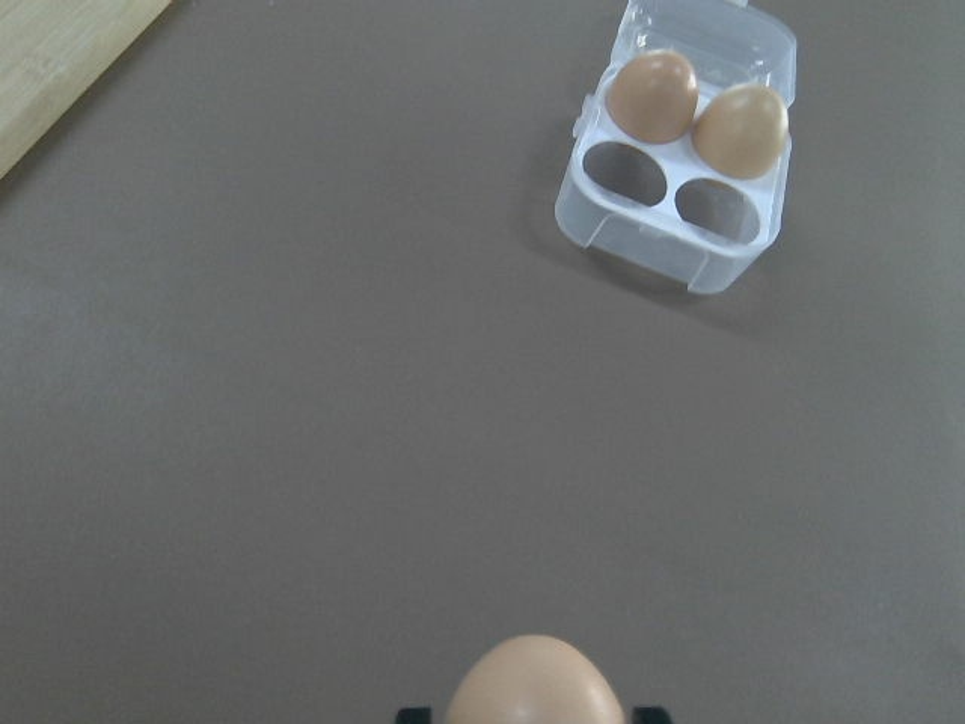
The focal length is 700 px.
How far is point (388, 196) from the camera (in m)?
0.331
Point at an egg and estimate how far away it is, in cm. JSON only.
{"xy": [652, 98], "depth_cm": 32.2}
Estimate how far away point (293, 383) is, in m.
0.275
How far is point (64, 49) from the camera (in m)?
0.313
